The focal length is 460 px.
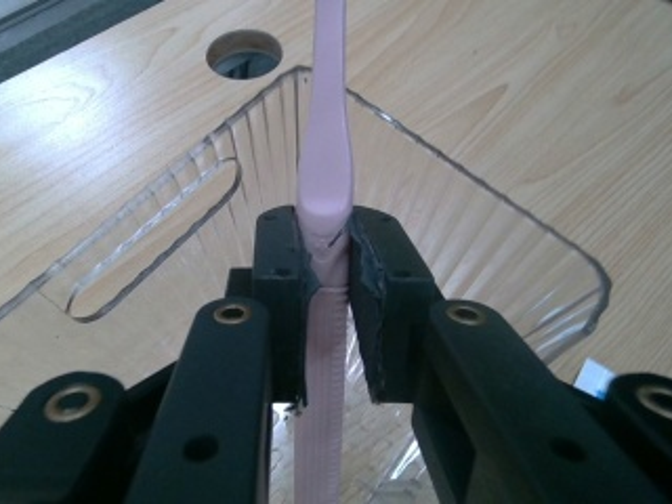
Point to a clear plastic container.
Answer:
(490, 211)

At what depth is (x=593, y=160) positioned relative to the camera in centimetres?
26.1

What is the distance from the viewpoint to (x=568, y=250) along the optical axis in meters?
0.104

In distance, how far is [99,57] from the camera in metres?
0.280

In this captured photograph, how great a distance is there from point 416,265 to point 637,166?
23.4cm

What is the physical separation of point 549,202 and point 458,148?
55mm

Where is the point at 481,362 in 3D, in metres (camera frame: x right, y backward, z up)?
(0.021, -0.067, -0.016)

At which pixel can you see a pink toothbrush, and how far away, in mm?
(322, 158), 91 mm

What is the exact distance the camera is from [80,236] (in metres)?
0.217

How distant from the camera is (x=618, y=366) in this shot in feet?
0.672

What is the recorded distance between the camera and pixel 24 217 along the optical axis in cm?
22.0

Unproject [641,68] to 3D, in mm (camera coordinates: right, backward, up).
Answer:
(190, -302, 115)

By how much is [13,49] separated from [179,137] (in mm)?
1267

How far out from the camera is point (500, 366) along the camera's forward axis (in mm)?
66

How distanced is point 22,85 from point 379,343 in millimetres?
296

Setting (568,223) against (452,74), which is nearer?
(568,223)

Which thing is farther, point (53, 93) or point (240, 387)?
point (53, 93)

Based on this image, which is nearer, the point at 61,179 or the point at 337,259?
the point at 337,259

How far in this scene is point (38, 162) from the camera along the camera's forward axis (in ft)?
0.778
